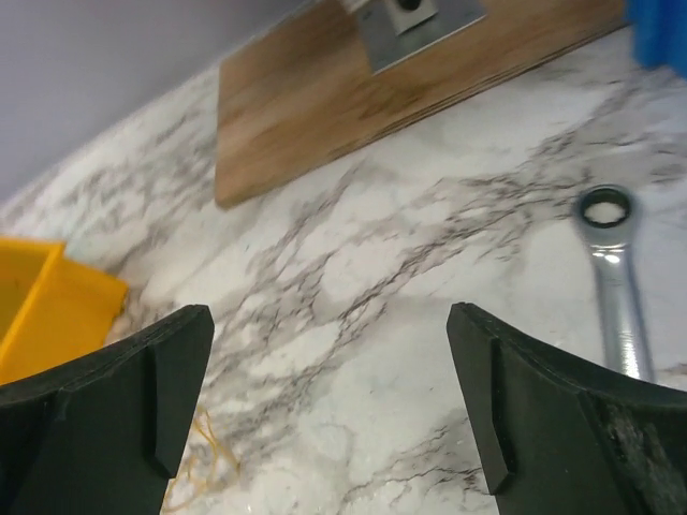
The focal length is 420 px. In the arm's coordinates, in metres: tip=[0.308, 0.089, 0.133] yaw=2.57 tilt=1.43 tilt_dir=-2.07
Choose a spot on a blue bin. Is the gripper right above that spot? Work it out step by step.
Blue bin: pixel (659, 20)
Where the gripper would land: (431, 389)
Gap right in the picture ≈ 0.167 m
Gap up in the picture ≈ 0.179 m
Picture right, in the arm's axes = (cos(yaw), sin(yaw)) = (cos(2.57), sin(2.57)) = (-0.841, 0.541)
Picture up, in the arm's axes = (-sin(yaw), cos(yaw)) = (-0.541, -0.841)
Move = gap right × picture right + gap up × picture up = 0.167 × (-0.841, 0.541) + 0.179 × (-0.541, -0.841) = (-0.237, -0.060) m
Target = tip + move = (0.308, 0.089) + (-0.237, -0.060) = (0.071, 0.029) m
Length of the move = √((-0.237)² + (-0.060)²) = 0.244 m
Lined up (within 0.02 m)? 0.244 ≥ 0.02, so no
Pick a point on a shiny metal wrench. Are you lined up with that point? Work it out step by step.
Shiny metal wrench: pixel (609, 240)
Where the gripper would land: (431, 389)
Gap right in the picture ≈ 0.110 m
Gap up in the picture ≈ 0.067 m
Picture right, in the arm's axes = (cos(yaw), sin(yaw)) = (cos(2.57), sin(2.57)) = (-0.841, 0.541)
Picture up, in the arm's axes = (-sin(yaw), cos(yaw)) = (-0.541, -0.841)
Move = gap right × picture right + gap up × picture up = 0.110 × (-0.841, 0.541) + 0.067 × (-0.541, -0.841) = (-0.129, 0.003) m
Target = tip + move = (0.308, 0.089) + (-0.129, 0.003) = (0.179, 0.092) m
Length of the move = √((-0.129)² + 0.003²) = 0.129 m
Lined up (within 0.02 m)? 0.129 ≥ 0.02, so no
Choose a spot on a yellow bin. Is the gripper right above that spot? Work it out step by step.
Yellow bin: pixel (60, 305)
Where the gripper would land: (431, 389)
Gap right in the picture ≈ -0.287 m
Gap up in the picture ≈ 0.086 m
Picture right, in the arm's axes = (cos(yaw), sin(yaw)) = (cos(2.57), sin(2.57)) = (-0.841, 0.541)
Picture up, in the arm's axes = (-sin(yaw), cos(yaw)) = (-0.541, -0.841)
Move = gap right × picture right + gap up × picture up = -0.287 × (-0.841, 0.541) + 0.086 × (-0.541, -0.841) = (0.195, -0.228) m
Target = tip + move = (0.308, 0.089) + (0.195, -0.228) = (0.503, -0.139) m
Length of the move = √(0.195² + (-0.228)²) = 0.300 m
Lined up (within 0.02 m)? 0.300 ≥ 0.02, so no
